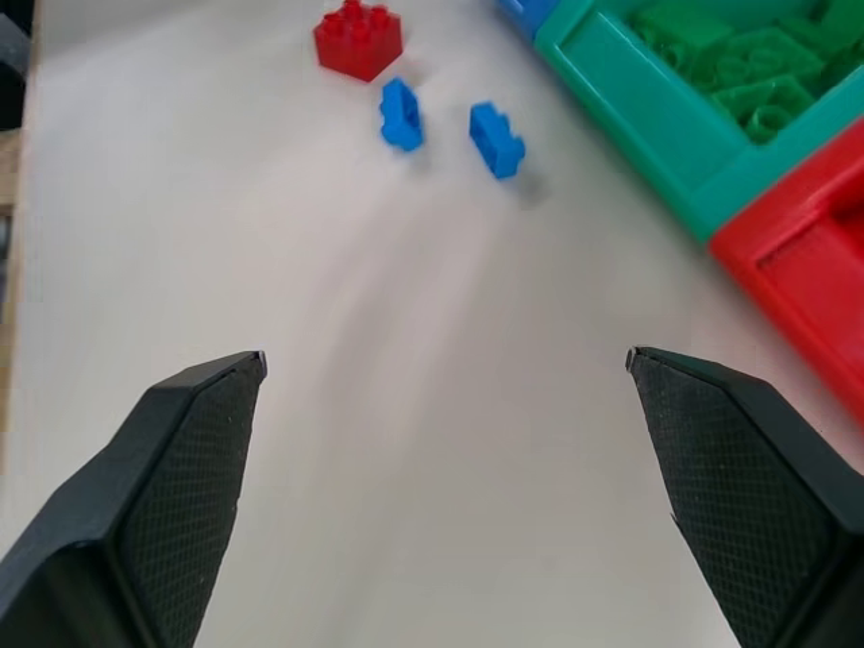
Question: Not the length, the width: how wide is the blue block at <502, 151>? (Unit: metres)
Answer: 0.015

